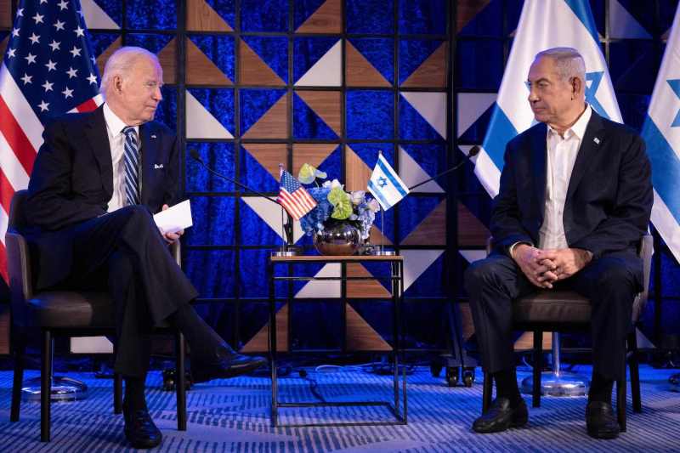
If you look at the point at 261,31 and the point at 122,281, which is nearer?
the point at 122,281

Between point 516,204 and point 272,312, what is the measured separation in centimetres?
119

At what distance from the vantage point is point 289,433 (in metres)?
3.22

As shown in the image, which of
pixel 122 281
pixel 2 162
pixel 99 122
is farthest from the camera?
pixel 2 162

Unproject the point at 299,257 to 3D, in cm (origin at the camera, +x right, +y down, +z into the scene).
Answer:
(-17, 13, 349)

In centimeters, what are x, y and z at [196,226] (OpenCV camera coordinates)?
(-87, 0, 517)

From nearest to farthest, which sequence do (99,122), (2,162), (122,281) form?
(122,281)
(99,122)
(2,162)

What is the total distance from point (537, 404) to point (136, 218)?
1.99m

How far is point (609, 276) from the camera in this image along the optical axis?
3.20 m

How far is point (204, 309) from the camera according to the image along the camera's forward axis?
5.16 meters

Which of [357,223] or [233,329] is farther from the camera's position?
[233,329]

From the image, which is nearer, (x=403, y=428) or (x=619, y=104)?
(x=403, y=428)

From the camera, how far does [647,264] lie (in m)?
3.56

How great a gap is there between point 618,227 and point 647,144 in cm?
155

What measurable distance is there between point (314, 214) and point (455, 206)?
1.78 metres

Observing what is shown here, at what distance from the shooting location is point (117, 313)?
9.97 feet

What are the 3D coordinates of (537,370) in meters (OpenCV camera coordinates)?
(0.90, 0.65, 3.84)

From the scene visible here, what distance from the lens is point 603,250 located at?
11.2ft

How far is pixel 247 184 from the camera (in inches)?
204

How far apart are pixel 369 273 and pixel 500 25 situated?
175 centimetres

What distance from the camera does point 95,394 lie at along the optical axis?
13.9 feet

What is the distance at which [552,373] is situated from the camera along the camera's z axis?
4.46 meters

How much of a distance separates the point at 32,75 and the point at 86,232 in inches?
73.9
